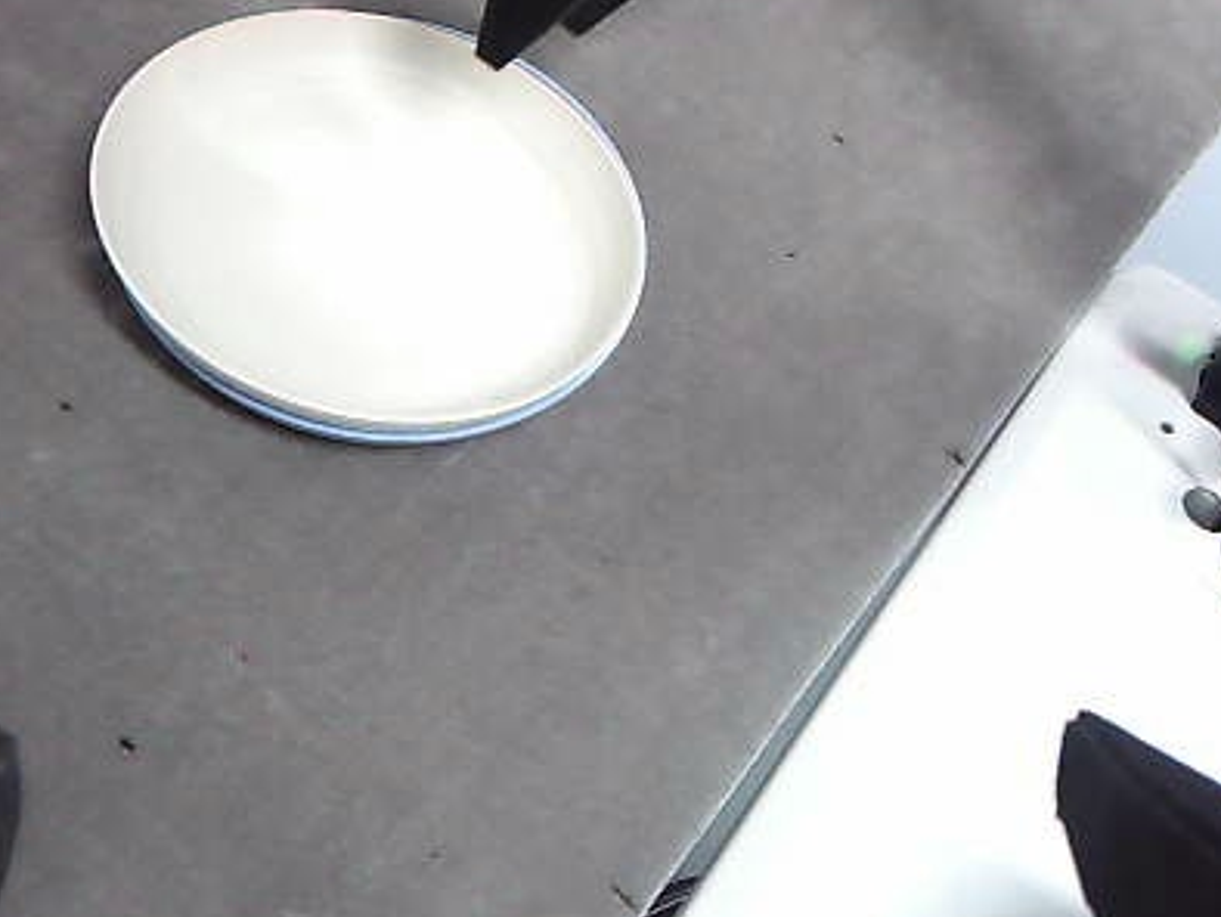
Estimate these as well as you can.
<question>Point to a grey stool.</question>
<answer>I'd need a view that shows the grey stool, and this one doesn't.</answer>
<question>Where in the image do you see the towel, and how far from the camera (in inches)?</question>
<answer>This photo doesn't show any towel.</answer>
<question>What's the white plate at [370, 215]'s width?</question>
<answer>7.9 in</answer>
